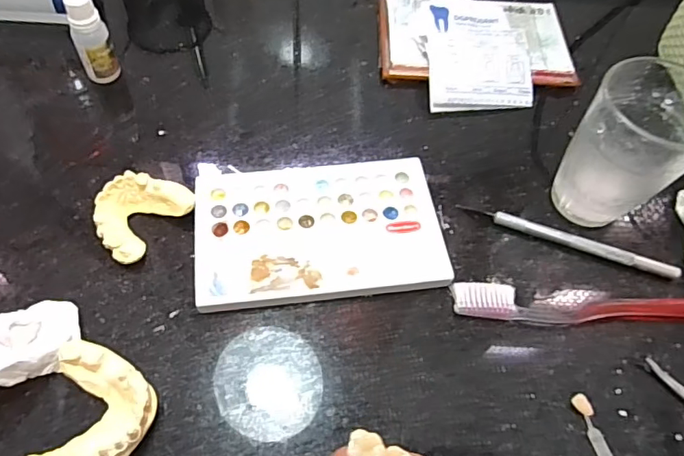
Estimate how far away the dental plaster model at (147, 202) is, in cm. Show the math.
Edge pixels: (112, 259), (186, 187)
Actual size: about 6.6 cm
Size in pixels = sqrt((186 - 112)^2 + (259 - 187)^2) = 103 px
Focal length: about 510 px
Depth = focal length * actual size / size in pixels = 510 * 6.6 / 103 = 32.7 cm
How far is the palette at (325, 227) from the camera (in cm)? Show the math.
Edge pixels: (194, 238), (442, 231)
Actual size: about 15.9 cm
Size in pixels = sqrt((442 - 194)^2 + (238 - 231)^2) = 248 px
Depth = focal length * actual size / size in pixels = 510 * 15.9 / 248 = 32.7 cm
